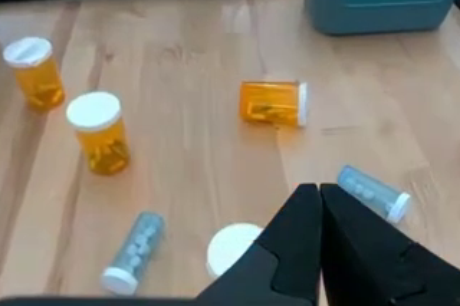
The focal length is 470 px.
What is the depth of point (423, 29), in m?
0.609
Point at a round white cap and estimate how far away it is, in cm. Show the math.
Pixel: (237, 234)
Endpoints: (207, 266), (249, 224)
Span in pixels = sqrt((249 - 207)**2 + (266 - 224)**2) = 59 px
Real span ~ 3.8 cm
Depth = focal length * real span / span in pixels = 470 * 3.8 / 59 = 30.3 cm
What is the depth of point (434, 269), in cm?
6.6
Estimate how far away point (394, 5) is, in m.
0.567
